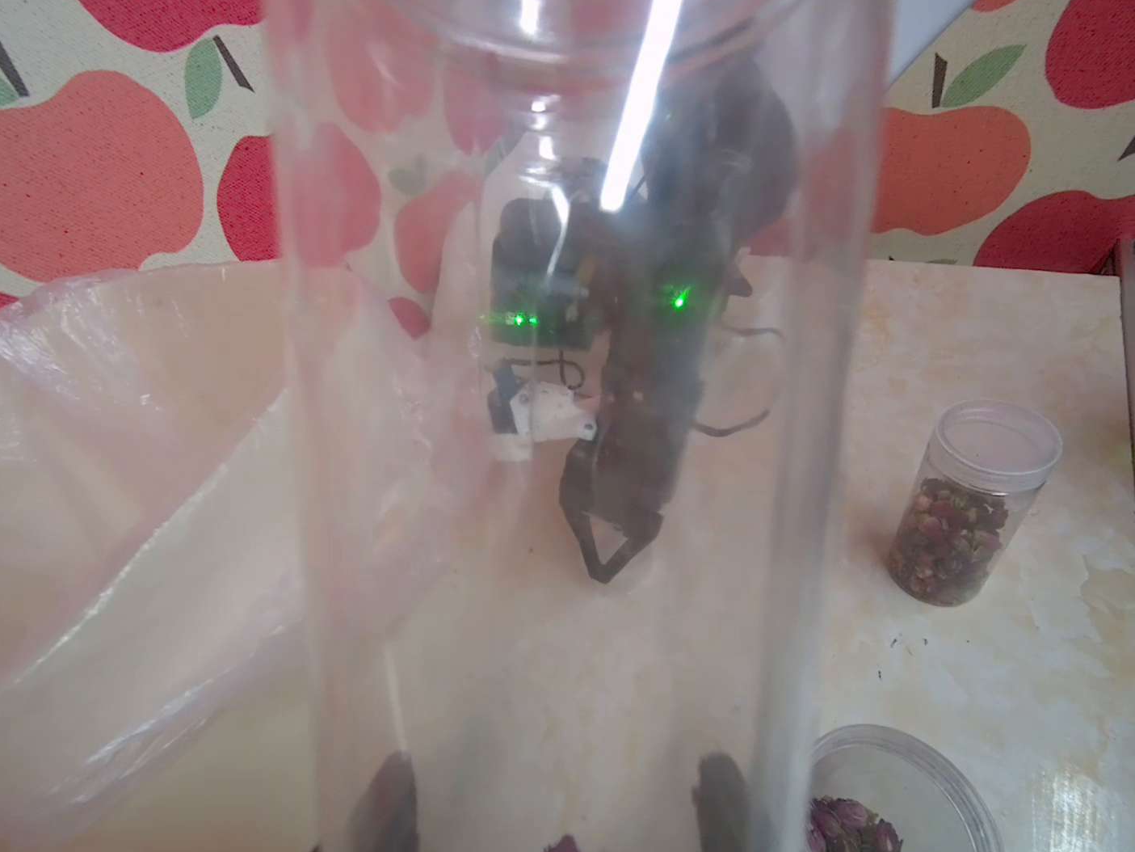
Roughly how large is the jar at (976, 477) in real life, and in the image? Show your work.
Actual size ≈ 12.5 cm
Endpoints: (910, 594), (1018, 405)
Size in pixels = sqrt((1018 - 910)^2 + (594 - 405)^2) = 218 px
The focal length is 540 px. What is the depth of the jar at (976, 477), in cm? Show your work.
Distance = focal length * actual size / size in pixels = 540 * 12.5 / 218 = 31.0 cm
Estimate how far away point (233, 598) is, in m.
0.149
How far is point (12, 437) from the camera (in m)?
0.254
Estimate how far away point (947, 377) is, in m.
0.482
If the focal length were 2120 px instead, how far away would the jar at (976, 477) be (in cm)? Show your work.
Distance = focal length * actual size / size in pixels = 2120 * 12.5 / 218 = 121.6 cm
